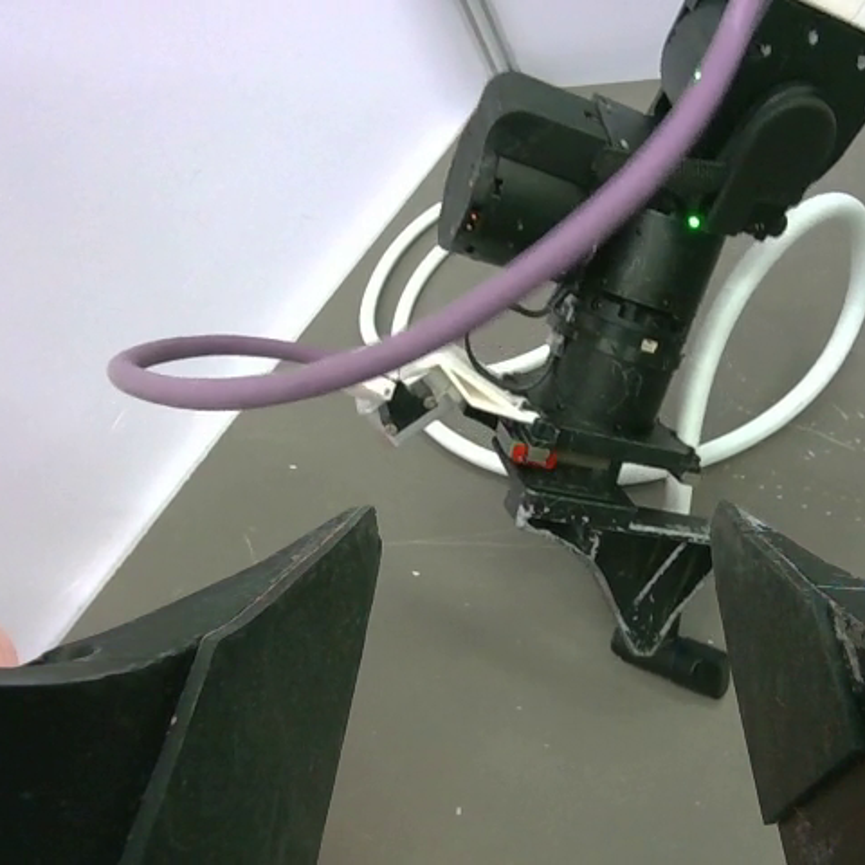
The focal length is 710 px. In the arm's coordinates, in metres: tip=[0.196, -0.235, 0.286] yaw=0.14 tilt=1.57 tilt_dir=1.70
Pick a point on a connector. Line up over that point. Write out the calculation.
Connector: pixel (691, 667)
Going straight down, the gripper lands at: (761, 806)
Error right in the picture ≈ -0.022 m
Error up in the picture ≈ 0.066 m
Picture right, in the arm's axes = (cos(yaw), sin(yaw)) = (cos(0.14), sin(0.14)) = (0.990, 0.140)
Picture up, in the arm's axes = (-sin(yaw), cos(yaw)) = (-0.140, 0.990)
Move = error right * picture right + error up * picture up = -0.022 * (0.990, 0.140) + 0.066 * (-0.140, 0.990) = (-0.031, 0.062) m
New position = tip + move = (0.196, -0.235) + (-0.031, 0.062) = (0.165, -0.173) m
Length of the move = sqrt((-0.031)^2 + 0.062^2) = 0.069 m
Lined up to begin with (within 0.02 m)? 0.069 >= 0.02, so no
